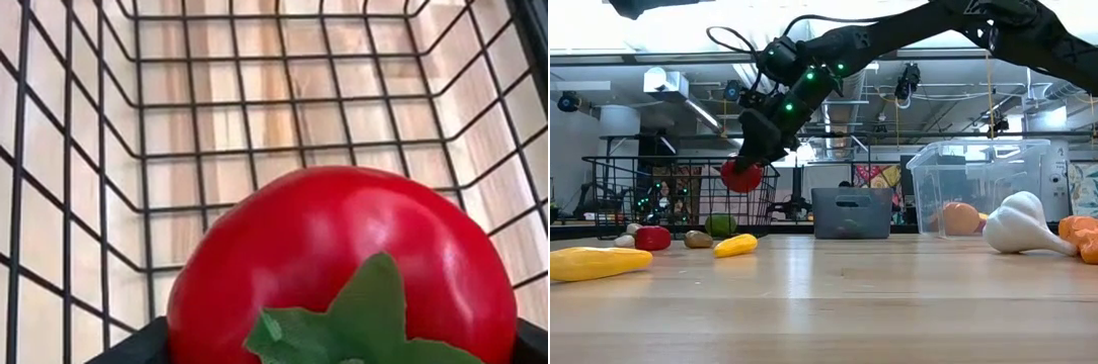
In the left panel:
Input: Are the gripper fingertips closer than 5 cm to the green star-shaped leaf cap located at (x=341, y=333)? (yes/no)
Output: Yes.
